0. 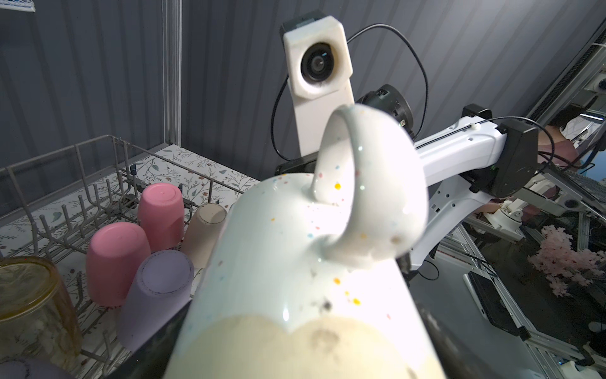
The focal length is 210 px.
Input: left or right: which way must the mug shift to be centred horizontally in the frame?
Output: Right
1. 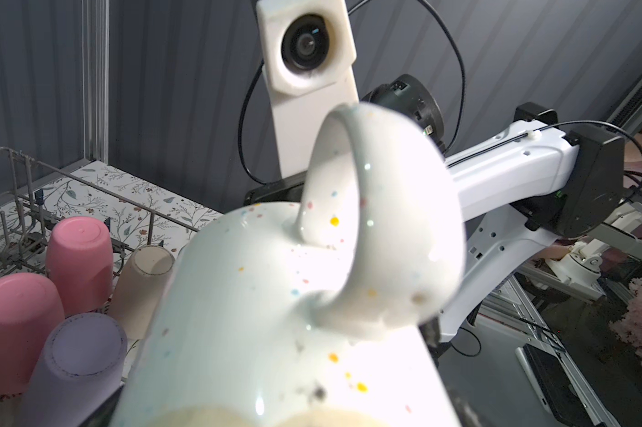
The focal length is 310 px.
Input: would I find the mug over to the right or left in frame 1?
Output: Left
